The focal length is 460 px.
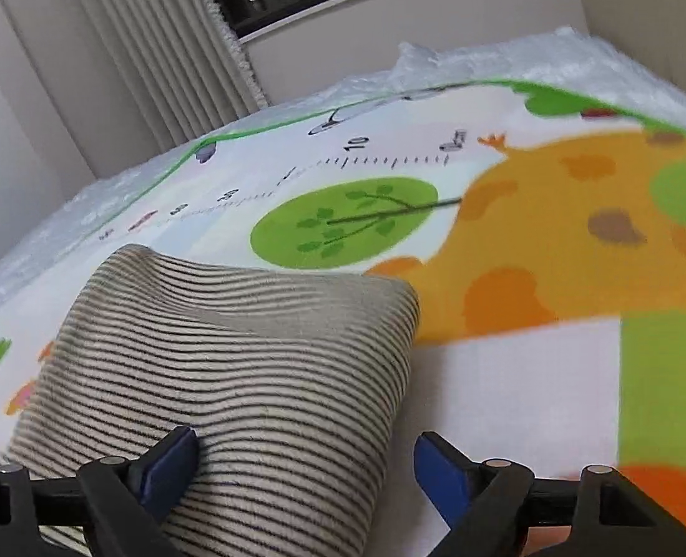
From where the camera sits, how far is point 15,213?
1.519 m

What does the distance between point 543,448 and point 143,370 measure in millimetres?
148

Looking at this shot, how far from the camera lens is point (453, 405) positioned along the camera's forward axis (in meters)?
0.182

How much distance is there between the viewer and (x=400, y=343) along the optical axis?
0.506 feet

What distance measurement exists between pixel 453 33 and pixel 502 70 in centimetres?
125.0

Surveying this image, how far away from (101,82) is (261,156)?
185.6 cm

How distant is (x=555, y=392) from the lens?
0.164 metres

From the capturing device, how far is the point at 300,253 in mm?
339

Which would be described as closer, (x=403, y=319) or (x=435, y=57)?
(x=403, y=319)

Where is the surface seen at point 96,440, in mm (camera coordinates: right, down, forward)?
(-82, 53, 133)

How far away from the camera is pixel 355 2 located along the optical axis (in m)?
1.726

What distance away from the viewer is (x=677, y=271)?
0.184m

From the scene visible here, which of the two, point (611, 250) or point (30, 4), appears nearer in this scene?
point (611, 250)

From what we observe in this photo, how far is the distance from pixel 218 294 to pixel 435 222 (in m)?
0.167

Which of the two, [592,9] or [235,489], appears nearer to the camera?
[235,489]

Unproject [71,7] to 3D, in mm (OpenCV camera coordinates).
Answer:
(-1328, -1444, 1775)

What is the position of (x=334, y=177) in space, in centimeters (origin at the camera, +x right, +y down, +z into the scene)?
(-0.7, -9.5, 43.0)

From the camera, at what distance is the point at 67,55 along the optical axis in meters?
1.765

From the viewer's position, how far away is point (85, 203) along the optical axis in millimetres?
1244

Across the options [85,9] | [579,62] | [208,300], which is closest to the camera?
[208,300]

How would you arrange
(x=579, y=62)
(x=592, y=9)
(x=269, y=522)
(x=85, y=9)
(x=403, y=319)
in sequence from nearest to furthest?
(x=269, y=522) → (x=403, y=319) → (x=579, y=62) → (x=592, y=9) → (x=85, y=9)

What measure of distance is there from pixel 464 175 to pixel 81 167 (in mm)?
1985

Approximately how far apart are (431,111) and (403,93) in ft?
0.517
